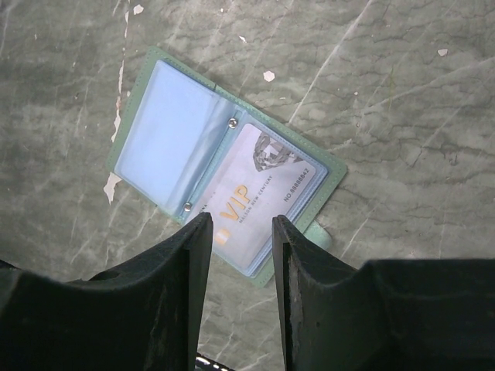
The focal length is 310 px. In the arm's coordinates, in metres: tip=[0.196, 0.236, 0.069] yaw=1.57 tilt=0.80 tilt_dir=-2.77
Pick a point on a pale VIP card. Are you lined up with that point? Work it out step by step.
Pale VIP card: pixel (260, 179)
Where the gripper would land if lowered vertically: (276, 198)
Gap right in the picture ≈ -0.012 m
Gap up in the picture ≈ 0.011 m
Picture right, in the arm's axes = (cos(yaw), sin(yaw)) = (cos(1.57), sin(1.57)) = (0.001, 1.000)
Picture up, in the arm's axes = (-sin(yaw), cos(yaw)) = (-1.000, 0.001)
Move = gap right × picture right + gap up × picture up = -0.012 × (0.001, 1.000) + 0.011 × (-1.000, 0.001) = (-0.011, -0.012) m
New position = tip + move = (0.196, 0.236) + (-0.011, -0.012) = (0.185, 0.224) m
Length of the move = √((-0.011)² + (-0.012)²) = 0.016 m
Lined up (within 0.02 m)? 0.016 < 0.02, so yes
